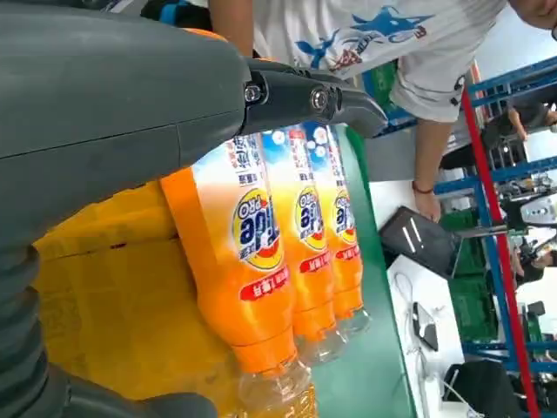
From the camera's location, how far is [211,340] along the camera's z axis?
0.319 m

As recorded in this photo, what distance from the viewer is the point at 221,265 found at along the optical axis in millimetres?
267

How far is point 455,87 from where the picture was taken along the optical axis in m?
0.837

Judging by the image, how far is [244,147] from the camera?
0.285m

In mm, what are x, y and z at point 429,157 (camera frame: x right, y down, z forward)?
(397, -136, 963)

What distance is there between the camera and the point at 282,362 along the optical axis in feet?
0.959

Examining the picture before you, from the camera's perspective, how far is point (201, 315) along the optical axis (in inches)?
12.35

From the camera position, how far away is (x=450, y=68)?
2.585 feet

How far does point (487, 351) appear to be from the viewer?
2.183m

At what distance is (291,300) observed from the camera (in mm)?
309
